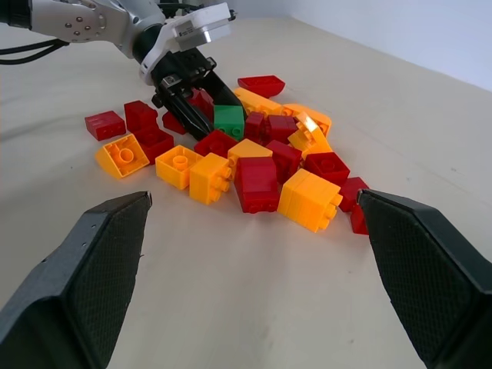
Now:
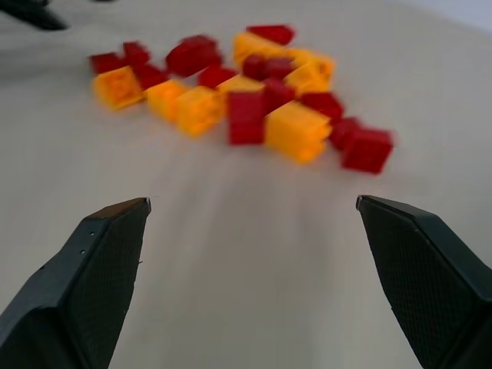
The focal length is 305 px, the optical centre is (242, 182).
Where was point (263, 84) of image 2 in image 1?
[269, 148]
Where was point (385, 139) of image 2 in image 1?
hidden
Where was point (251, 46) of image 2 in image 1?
[249, 103]
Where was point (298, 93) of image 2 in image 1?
[303, 156]
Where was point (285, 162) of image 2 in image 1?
[301, 231]
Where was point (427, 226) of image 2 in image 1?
on the gripper
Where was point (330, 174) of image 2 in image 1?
[345, 242]
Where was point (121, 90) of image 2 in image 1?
[126, 156]
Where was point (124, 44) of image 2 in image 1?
[125, 106]
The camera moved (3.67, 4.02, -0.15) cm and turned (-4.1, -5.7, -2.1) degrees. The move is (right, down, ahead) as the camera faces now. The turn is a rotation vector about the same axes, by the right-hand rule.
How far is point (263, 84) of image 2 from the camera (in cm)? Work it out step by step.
Match in image 1: (269, 148)
Lens distortion: small
With the camera's turn undone = (269, 148) rotated by (4.1, 5.7, 2.1) degrees = (302, 127)
Shift in y = 127 − 84 = 43 px
Pixels from centre = 127 − 182 = -55 px
Depth = (focal length × move down − pixels from centre × move ahead) ÷ shift = (305 × 4.02 − (-55) × (-0.15)) ÷ 43 = (1226.1 − 8.25) ÷ 43 = 1217.85 ÷ 43 = 28.3 cm
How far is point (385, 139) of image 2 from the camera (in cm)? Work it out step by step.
Match in image 1: hidden, so can't triangulate
Estimated depth ≈ 22.6 cm
